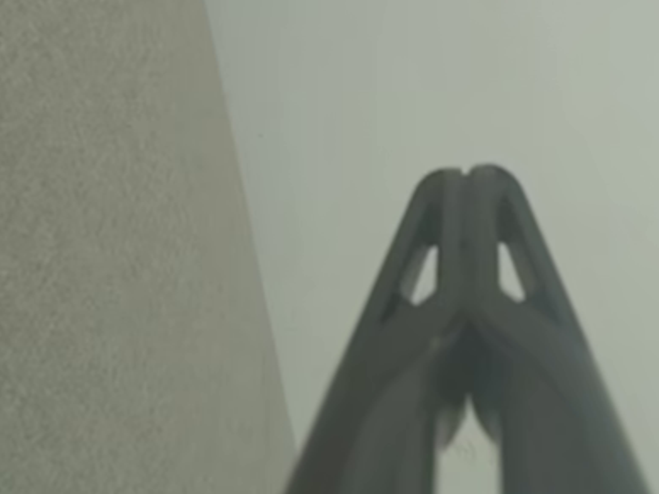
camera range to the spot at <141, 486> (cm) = 32.6
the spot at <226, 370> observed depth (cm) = 40.4
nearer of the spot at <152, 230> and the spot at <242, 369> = spot at <152, 230>
